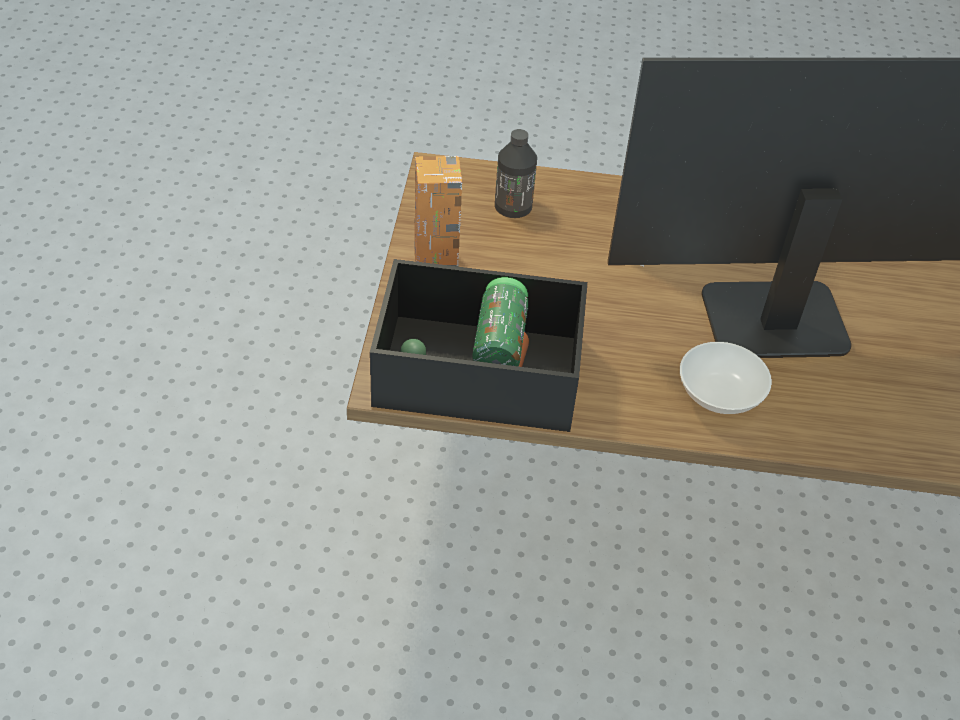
How far is the box @ (437,209) from where the picture was taken in feet? Digits only.
Answer: 6.1
How far away from the viewer does the bowl @ (725,377) sit in feet? Digits only.
Answer: 6.0
Is the monitor @ (789,181) out past 10 ft from the camera? Answer yes or no.
Answer: no
For this photo, is the spot at pixel (408,340) or the spot at pixel (76,202) closer to the camera?
Answer: spot at pixel (408,340)
I'd like the distance from the camera to the bottle @ (515,176). (in feet) Digits only.
Answer: 6.6
Checking: how far is the spot at pixel (146,421) from my camera right now in feet? Digits only.
Answer: 8.5
